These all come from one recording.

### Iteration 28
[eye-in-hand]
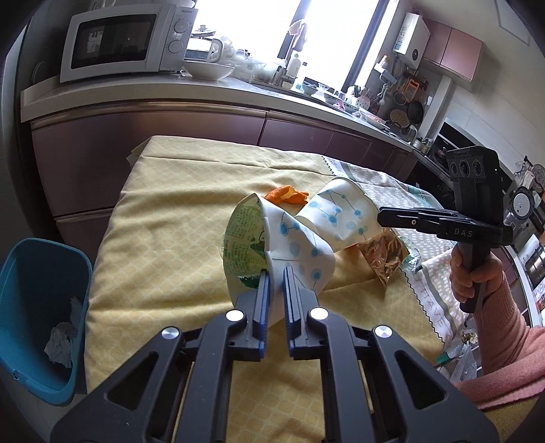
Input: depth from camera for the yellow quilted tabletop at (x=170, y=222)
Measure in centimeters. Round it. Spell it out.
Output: twenty centimetres
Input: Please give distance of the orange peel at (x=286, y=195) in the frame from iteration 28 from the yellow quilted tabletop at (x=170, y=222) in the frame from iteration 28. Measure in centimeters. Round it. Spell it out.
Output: fifteen centimetres

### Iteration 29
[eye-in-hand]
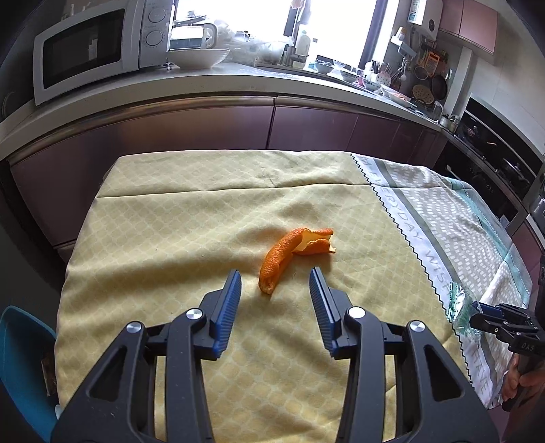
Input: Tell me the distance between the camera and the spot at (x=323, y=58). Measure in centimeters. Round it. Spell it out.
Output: ninety-nine centimetres
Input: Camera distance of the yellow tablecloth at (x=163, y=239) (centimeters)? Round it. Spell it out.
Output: sixteen centimetres
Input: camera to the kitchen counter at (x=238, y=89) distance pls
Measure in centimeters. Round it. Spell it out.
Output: forty centimetres
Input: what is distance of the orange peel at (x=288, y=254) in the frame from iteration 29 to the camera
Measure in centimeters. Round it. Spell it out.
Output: sixteen centimetres
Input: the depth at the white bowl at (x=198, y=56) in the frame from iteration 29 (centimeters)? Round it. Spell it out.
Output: forty centimetres
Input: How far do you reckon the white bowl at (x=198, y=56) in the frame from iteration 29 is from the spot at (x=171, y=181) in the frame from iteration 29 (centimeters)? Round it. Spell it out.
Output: forty-four centimetres
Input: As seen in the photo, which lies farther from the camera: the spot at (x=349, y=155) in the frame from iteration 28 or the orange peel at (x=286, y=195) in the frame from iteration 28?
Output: the spot at (x=349, y=155) in the frame from iteration 28
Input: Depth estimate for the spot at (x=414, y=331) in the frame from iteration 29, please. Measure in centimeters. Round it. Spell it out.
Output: six centimetres
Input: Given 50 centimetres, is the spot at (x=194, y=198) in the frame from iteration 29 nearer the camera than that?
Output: yes
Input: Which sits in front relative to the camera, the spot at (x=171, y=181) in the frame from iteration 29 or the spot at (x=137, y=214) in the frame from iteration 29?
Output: the spot at (x=137, y=214) in the frame from iteration 29
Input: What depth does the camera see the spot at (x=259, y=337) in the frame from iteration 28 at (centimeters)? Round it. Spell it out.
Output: seven centimetres
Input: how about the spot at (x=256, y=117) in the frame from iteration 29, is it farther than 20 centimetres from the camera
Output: yes
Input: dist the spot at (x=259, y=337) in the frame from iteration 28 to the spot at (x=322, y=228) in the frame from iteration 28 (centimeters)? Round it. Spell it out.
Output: fourteen centimetres
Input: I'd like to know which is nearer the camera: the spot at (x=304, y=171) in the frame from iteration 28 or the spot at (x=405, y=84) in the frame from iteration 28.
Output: the spot at (x=304, y=171) in the frame from iteration 28
